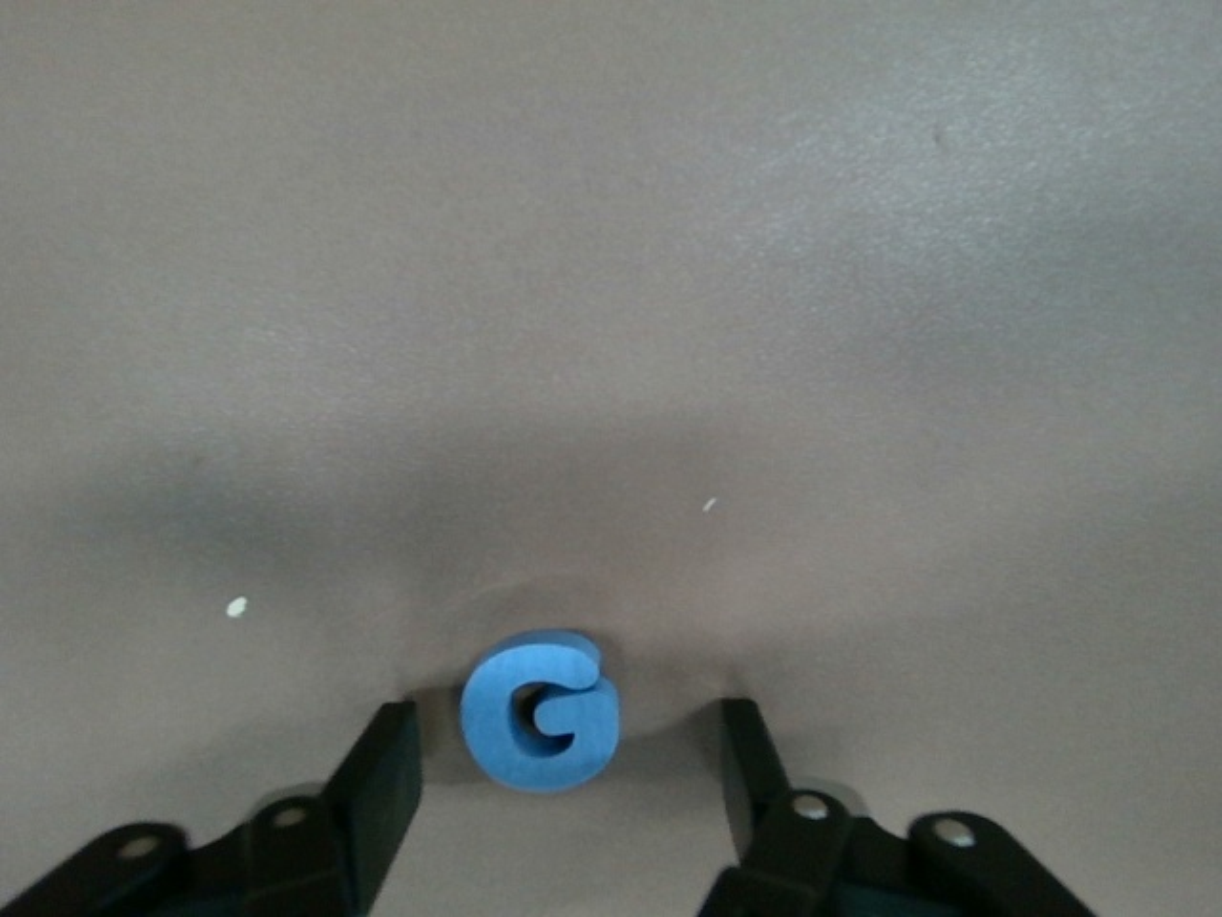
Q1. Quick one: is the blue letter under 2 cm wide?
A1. Nope

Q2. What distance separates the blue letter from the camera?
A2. 14.8 cm

